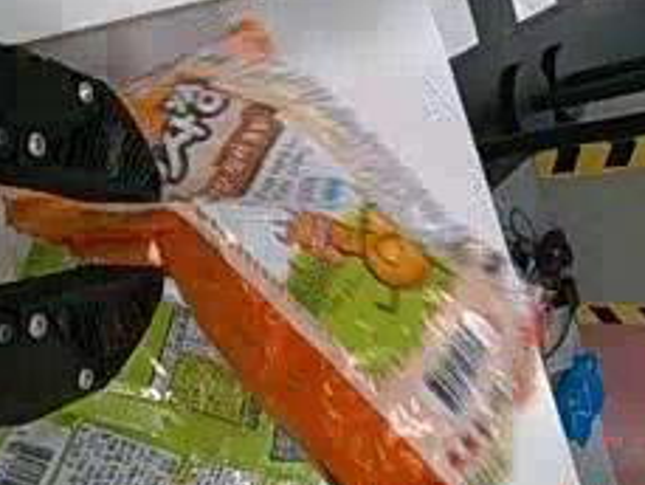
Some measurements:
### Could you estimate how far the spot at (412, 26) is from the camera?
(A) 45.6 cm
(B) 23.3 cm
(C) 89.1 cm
A

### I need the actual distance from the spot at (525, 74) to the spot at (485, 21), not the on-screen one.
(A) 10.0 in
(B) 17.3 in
A

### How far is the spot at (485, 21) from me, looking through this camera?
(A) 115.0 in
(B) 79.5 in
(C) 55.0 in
B

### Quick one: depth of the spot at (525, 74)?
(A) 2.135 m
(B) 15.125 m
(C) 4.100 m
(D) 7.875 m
A

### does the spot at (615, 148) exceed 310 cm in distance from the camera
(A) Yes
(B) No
B

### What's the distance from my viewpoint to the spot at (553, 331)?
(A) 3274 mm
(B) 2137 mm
B

